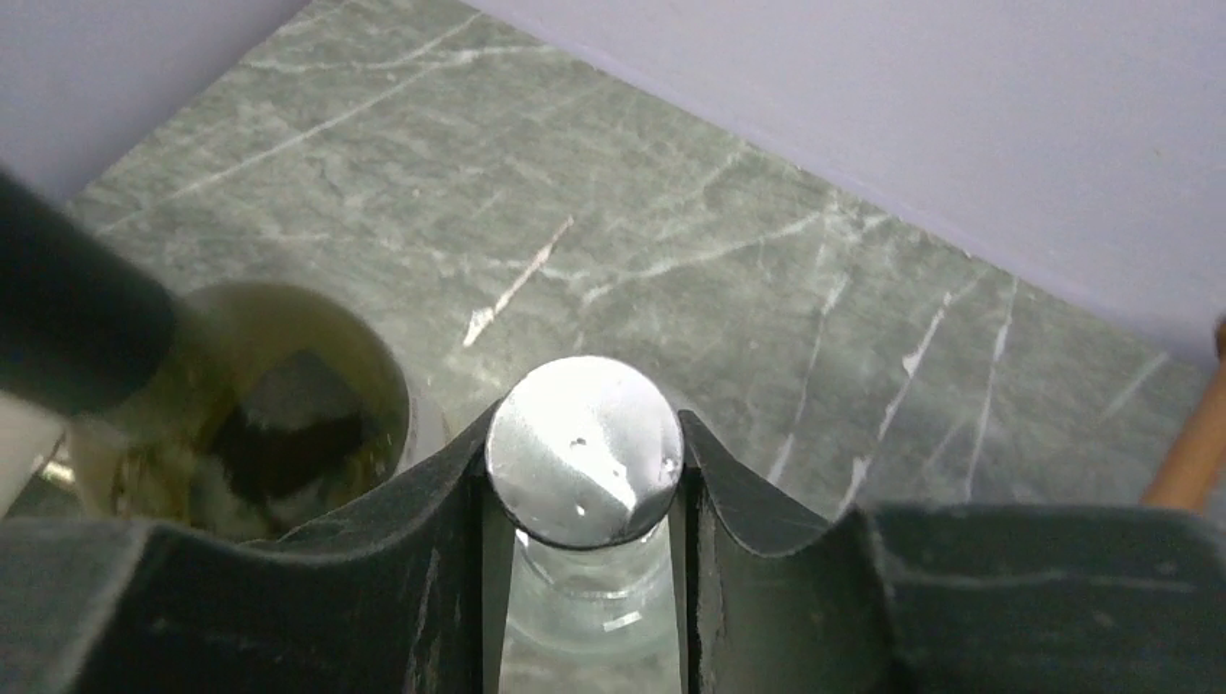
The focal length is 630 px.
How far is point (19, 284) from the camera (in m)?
0.083
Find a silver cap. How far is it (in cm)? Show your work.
Location: (584, 448)
Endpoints: (486, 452), (681, 452)
Size in pixels = 681 - 486 = 195 px
True size ≈ 3.3 cm
Depth = focal length * true size / size in pixels = 630 * 3.3 / 195 = 10.7 cm
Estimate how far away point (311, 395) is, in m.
0.140
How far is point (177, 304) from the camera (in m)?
0.116
